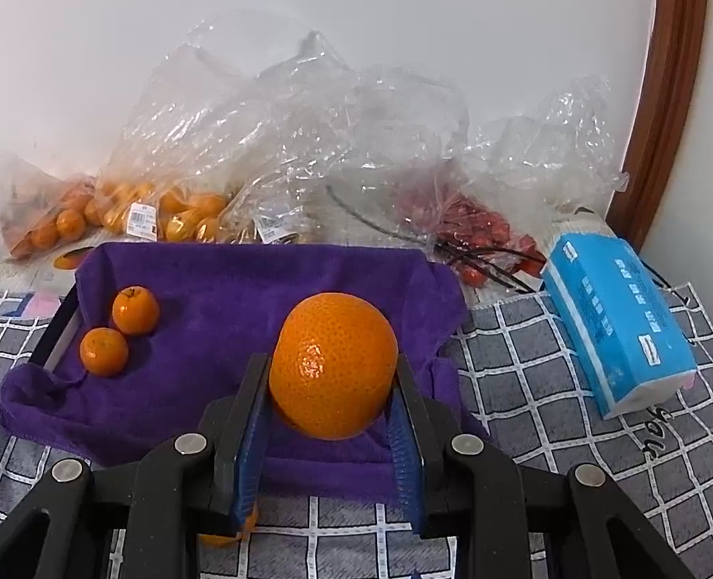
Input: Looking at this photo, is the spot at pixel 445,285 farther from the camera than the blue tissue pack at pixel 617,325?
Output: Yes
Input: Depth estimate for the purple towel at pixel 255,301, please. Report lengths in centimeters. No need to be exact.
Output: 36 cm
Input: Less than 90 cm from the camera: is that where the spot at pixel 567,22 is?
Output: Yes
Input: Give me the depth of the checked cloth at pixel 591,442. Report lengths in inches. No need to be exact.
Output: 10 in
